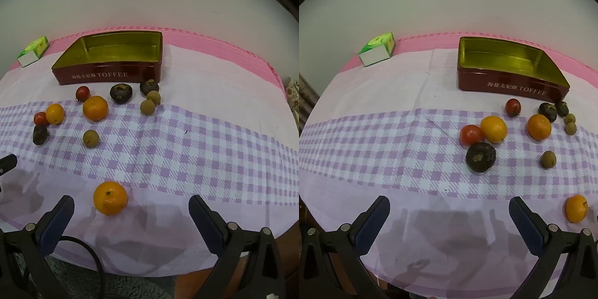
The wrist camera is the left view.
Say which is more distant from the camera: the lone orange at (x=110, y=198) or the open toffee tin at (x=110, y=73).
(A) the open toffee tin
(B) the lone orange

A

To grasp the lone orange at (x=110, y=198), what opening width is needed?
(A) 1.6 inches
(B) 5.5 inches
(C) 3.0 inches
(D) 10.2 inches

A

